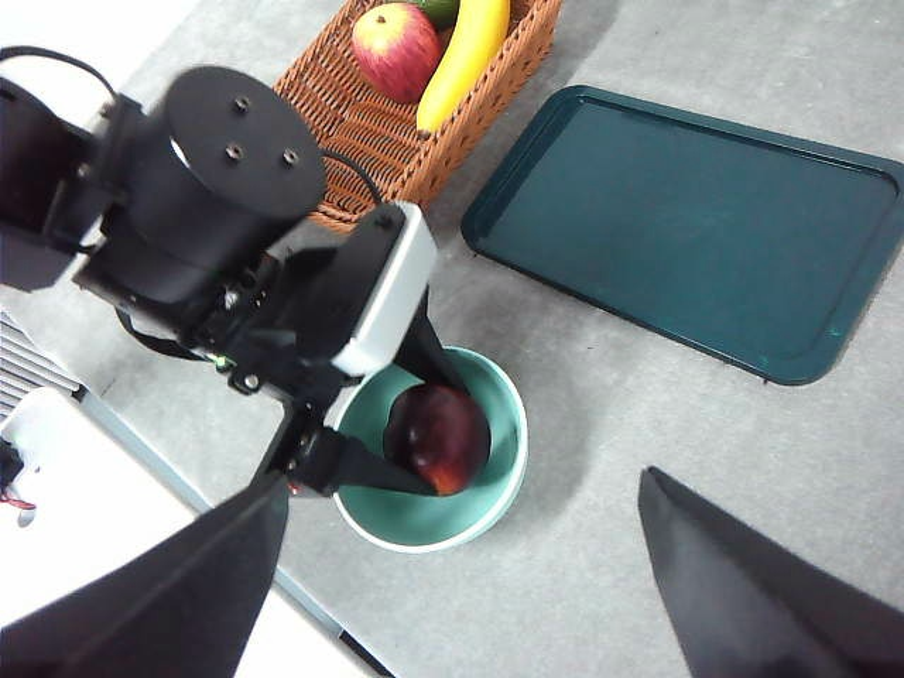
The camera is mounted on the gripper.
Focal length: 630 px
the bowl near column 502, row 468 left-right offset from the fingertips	right: 2 centimeters
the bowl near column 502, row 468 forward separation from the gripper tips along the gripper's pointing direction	21 centimeters
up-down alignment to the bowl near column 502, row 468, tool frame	down: 13 centimeters
